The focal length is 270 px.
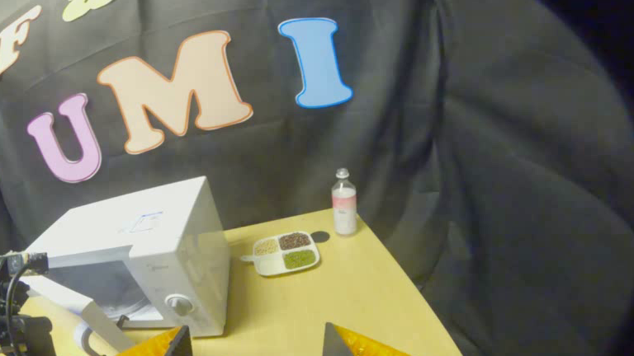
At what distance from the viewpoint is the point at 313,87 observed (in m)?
0.641

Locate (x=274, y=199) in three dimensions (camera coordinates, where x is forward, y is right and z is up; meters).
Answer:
(0.715, -0.116, -0.068)

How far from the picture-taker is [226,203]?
685 millimetres

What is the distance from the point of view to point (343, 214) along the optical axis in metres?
0.605

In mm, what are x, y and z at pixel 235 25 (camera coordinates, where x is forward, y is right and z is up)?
(539, -167, 451)

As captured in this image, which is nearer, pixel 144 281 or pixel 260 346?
pixel 144 281

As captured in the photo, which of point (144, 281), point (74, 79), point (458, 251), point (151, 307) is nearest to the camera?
point (144, 281)

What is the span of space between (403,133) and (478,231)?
402 millimetres

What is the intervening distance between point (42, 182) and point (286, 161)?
80.2 centimetres

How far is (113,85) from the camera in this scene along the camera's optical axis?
493mm

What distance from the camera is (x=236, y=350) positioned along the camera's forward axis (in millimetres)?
336

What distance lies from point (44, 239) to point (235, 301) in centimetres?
45.9

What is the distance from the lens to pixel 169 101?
1.823 feet

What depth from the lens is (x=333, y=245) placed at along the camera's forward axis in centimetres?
60.3

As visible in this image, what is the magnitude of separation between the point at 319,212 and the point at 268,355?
0.482 meters

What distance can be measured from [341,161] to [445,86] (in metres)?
0.440

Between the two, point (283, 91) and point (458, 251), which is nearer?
point (283, 91)

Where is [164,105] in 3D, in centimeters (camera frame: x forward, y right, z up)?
(55.5, -35.9, 22.2)

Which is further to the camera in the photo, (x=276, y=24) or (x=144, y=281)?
(x=276, y=24)

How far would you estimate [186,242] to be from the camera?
12.46 inches

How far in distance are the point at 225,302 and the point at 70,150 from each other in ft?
2.186

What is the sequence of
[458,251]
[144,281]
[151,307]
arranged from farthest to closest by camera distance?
[458,251] → [151,307] → [144,281]

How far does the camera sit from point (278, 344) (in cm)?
35.1
